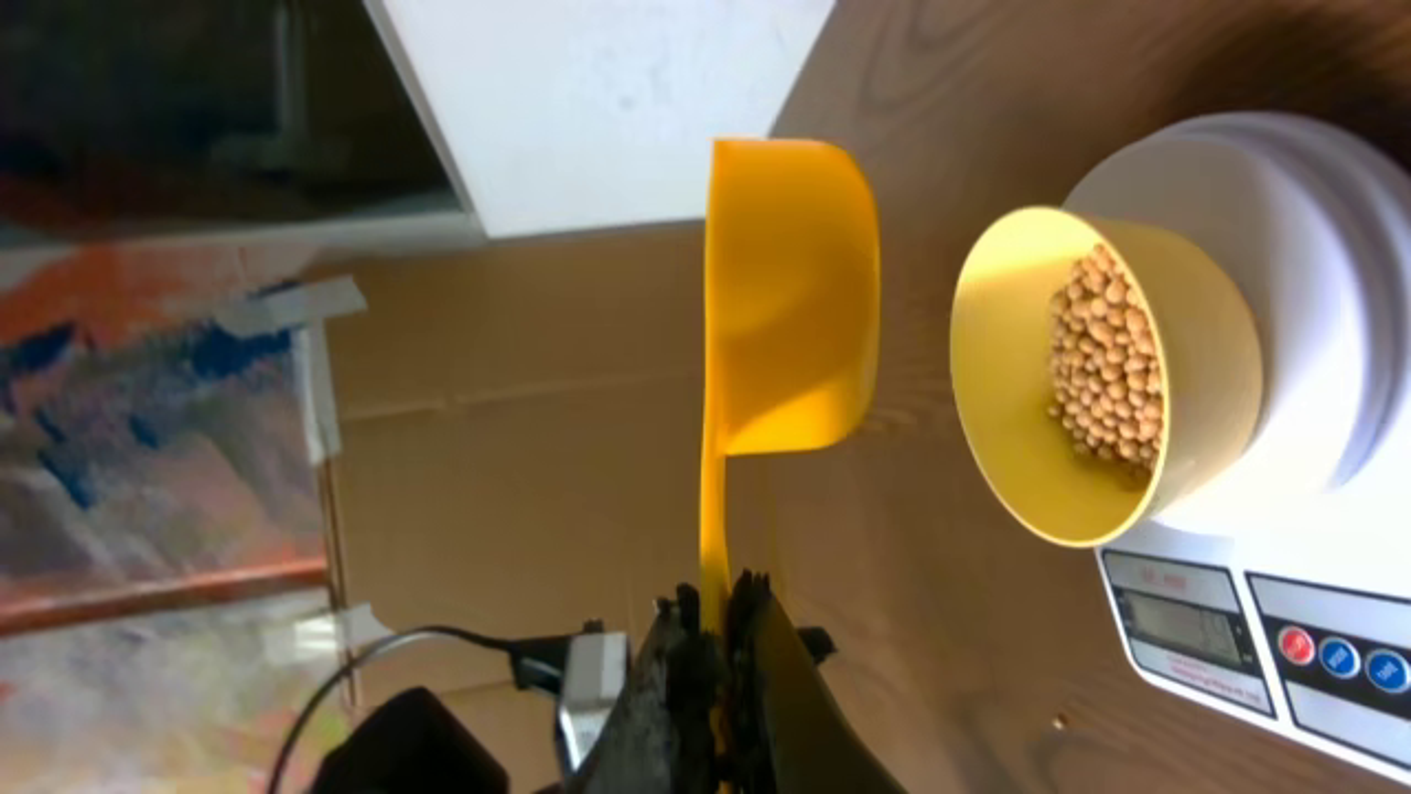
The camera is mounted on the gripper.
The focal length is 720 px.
- Does a rightward nudge carry the pale-yellow bowl at pixel x=1070, y=499 away from the centre or toward the centre of the image?
= away from the centre
- Within the frame, could more equal-width items be lined up side by side to the left of the white scale at pixel x=1257, y=583 than to its right?
= yes
